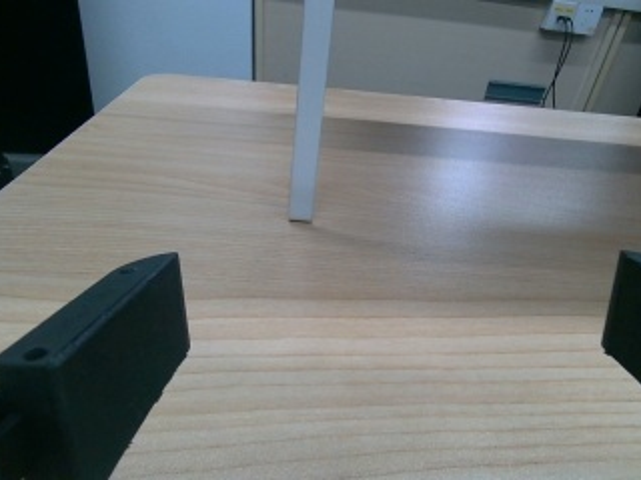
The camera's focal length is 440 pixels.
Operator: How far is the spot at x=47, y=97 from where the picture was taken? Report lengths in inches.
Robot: 51.8 in.
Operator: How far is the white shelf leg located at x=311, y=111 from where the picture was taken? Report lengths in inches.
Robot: 7.6 in.
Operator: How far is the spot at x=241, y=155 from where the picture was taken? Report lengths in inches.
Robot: 12.1 in.
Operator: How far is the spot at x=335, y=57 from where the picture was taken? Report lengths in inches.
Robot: 56.6 in.
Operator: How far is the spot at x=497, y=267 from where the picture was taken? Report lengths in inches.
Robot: 8.4 in.
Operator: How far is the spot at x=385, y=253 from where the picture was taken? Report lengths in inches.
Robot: 8.5 in.
